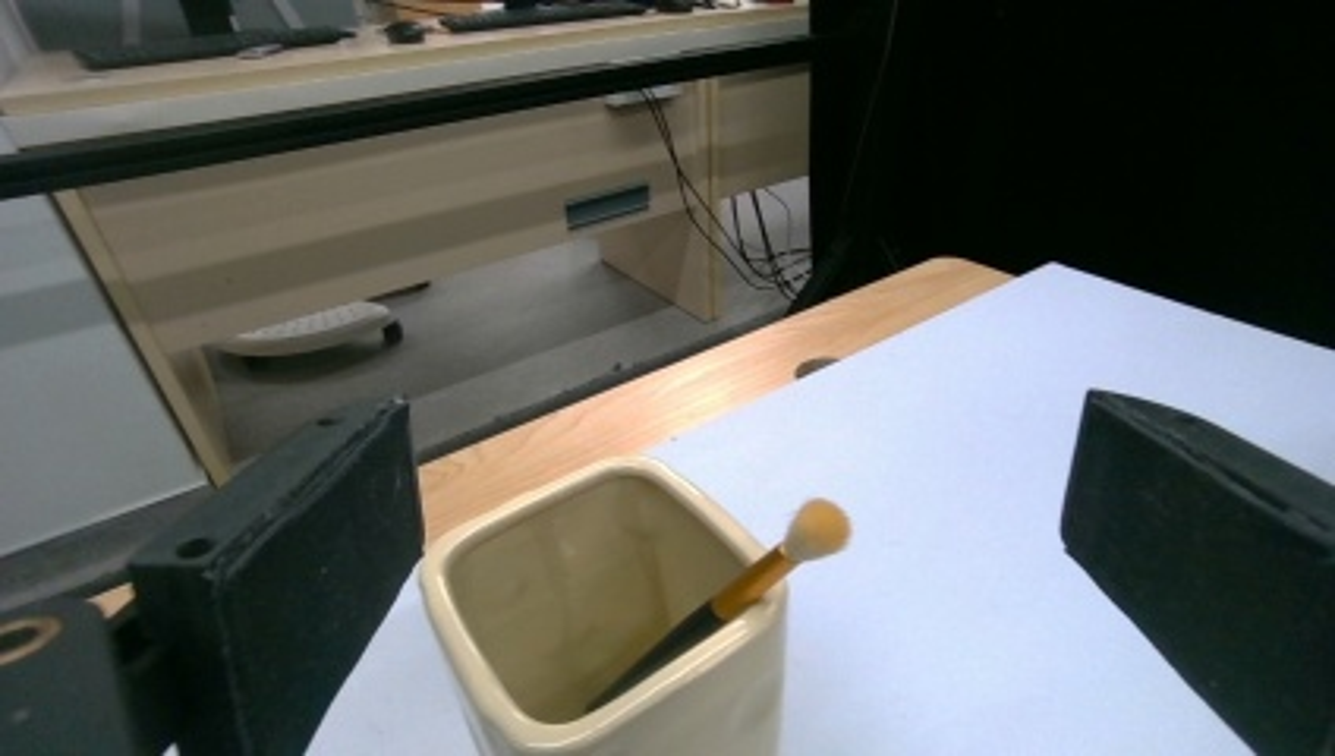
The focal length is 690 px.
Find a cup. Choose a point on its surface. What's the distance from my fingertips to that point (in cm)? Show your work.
Where the fingertips would meet: at (726, 423), depth ≈ 11.4 cm
Cup: at (562, 581), depth ≈ 22.6 cm
Ahead = object depth - fingertip depth = 22.6 - 11.4 = 11.2 cm
Right of the fingertips ≈ -4.5 cm
Down from the fingertips ≈ 6.0 cm
Distance = √(ahead² + right² + down²) = √(11.2² + (-4.5)² + 6.0²) = 13.5 cm
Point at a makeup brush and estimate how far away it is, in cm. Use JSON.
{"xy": [817, 527], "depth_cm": 14.5}
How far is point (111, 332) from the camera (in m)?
1.075
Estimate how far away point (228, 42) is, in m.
1.231
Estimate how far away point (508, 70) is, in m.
1.201
